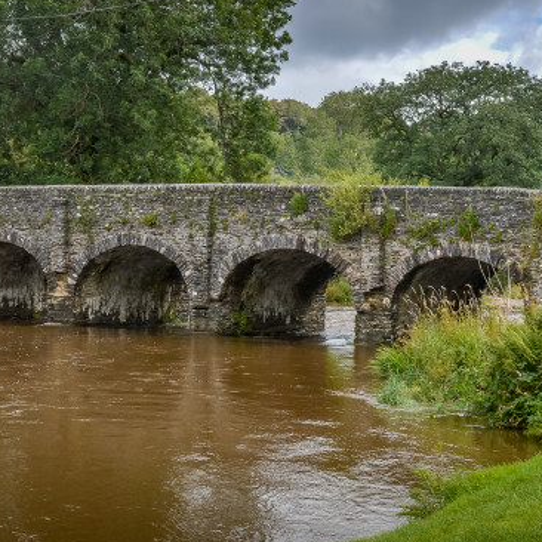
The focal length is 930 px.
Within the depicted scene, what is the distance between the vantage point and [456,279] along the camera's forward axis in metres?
20.4

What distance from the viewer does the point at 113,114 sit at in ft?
88.9

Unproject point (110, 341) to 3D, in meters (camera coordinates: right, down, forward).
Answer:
(-3.33, 1.46, 19.21)

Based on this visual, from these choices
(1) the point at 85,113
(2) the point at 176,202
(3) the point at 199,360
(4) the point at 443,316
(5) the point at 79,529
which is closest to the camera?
(5) the point at 79,529

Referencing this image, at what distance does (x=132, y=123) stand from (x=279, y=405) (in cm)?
1709

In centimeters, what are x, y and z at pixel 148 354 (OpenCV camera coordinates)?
(-225, 154, 1707)

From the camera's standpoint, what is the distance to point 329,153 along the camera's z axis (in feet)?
209

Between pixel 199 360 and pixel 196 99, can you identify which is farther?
pixel 196 99

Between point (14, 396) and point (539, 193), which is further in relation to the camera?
point (539, 193)

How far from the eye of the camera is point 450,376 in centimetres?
1169

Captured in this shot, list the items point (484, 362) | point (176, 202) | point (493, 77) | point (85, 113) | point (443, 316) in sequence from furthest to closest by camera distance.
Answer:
point (493, 77), point (85, 113), point (176, 202), point (443, 316), point (484, 362)

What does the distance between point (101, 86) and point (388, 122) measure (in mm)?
15050

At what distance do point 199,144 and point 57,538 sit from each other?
84.8 ft

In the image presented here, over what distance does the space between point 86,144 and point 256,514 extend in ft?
72.9

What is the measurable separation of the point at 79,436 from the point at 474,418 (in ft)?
14.1

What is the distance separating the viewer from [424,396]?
1164 cm

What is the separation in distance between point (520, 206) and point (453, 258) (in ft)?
7.28

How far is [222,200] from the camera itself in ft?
66.7

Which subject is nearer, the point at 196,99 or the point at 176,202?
the point at 176,202

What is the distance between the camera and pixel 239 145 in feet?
99.1

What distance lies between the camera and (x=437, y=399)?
37.2 feet

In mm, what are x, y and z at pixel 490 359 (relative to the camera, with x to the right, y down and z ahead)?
(2410, 967, 10383)

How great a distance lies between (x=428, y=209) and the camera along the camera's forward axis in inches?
708
